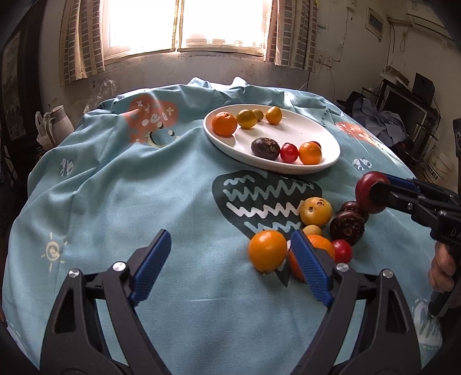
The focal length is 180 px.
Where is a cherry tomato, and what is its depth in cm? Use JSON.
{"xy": [288, 151], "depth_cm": 24.9}
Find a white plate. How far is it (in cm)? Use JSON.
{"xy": [295, 129], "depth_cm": 37.1}
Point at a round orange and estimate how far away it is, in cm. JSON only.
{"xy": [268, 249], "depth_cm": 14.0}
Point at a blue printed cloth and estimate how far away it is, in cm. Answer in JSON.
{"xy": [103, 191], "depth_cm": 18.5}
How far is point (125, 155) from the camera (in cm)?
21.4
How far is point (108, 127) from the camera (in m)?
0.25
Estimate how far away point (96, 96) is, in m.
0.74
